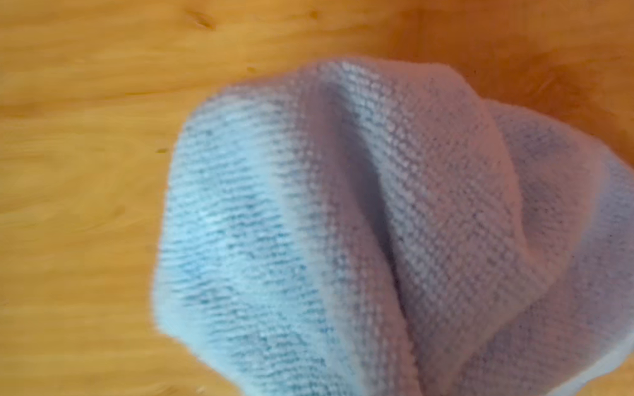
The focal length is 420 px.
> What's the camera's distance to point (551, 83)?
~15.0 cm.
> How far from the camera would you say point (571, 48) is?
~14.7 cm.
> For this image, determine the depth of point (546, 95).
~15.1 cm.
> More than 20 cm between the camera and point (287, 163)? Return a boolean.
False
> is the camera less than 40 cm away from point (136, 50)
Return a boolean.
True
